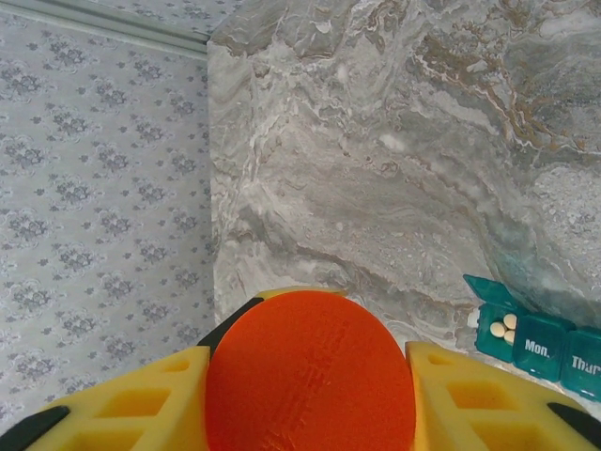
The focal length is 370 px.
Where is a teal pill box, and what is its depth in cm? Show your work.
Position in the image: (580, 371)
Edges: (580, 329), (580, 394)
Size in pixels = 394 − 329 = 65 px
Physical size ≈ 4.0 cm
Distance from the camera = focal length × physical size / size in pixels = 370 × 4.0 / 65 = 22.8 cm
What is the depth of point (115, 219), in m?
0.666
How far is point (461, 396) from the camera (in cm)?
6.9
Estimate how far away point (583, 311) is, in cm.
24.1
